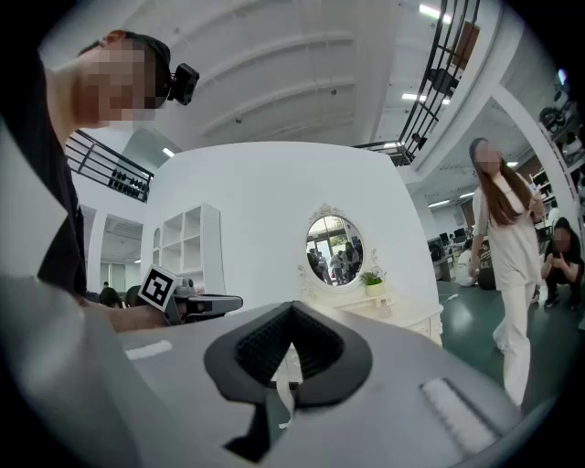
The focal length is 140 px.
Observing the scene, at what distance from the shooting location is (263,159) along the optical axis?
1349 mm

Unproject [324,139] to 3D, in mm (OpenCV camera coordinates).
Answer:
(1158, -3396, 4357)

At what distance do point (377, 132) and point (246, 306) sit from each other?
5454 mm

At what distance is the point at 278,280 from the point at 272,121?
4.683 meters

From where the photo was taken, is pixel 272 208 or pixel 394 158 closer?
pixel 272 208

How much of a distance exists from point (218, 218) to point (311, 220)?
3.007 ft

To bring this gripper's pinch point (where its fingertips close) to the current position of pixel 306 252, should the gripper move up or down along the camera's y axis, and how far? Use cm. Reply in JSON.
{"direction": "down", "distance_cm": 9.3}

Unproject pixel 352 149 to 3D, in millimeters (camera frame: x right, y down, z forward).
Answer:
(592, -836, 1189)

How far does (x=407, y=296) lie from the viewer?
2.645ft

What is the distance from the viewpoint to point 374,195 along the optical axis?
104.0cm

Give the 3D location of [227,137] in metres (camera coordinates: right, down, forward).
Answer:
(-2.099, -3.065, 3.649)

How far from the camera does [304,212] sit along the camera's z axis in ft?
3.648

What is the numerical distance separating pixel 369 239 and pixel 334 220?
0.311 meters

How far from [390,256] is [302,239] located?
69.3 centimetres

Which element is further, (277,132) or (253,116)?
(277,132)

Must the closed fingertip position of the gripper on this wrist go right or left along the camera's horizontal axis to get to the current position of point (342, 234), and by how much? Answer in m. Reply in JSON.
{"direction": "right", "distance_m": 0.395}

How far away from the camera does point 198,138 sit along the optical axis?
3.366 meters

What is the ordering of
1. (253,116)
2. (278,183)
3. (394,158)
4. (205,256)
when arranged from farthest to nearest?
1. (253,116)
2. (394,158)
3. (278,183)
4. (205,256)

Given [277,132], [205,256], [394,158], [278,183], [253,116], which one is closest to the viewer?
[205,256]

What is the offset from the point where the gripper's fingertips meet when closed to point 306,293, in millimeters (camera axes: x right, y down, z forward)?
(107, 386, 842)

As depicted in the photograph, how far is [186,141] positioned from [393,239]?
5635 millimetres

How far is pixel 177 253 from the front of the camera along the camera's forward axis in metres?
1.172

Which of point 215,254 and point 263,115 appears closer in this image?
point 215,254

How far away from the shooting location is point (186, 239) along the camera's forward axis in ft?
3.494

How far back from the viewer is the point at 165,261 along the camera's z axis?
1.117 metres

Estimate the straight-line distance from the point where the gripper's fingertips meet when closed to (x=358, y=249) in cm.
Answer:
102.7

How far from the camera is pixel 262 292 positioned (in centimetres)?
101.8
